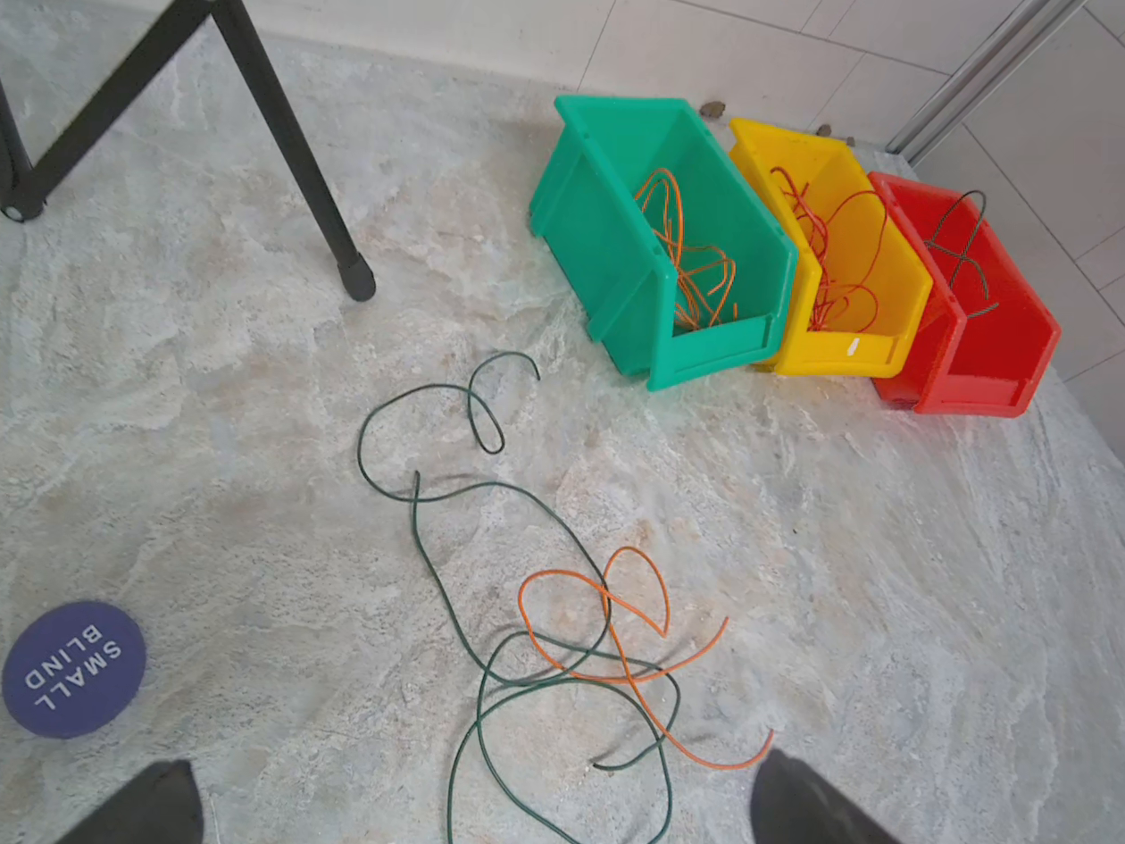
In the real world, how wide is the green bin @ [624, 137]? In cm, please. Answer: about 13.3 centimeters
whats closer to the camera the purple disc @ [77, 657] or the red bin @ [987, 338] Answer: the purple disc
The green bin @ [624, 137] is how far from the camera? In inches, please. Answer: about 16.6 inches
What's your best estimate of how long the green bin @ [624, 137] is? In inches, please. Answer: about 7.8 inches
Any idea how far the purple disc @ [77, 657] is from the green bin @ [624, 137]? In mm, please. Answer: about 424 millimeters
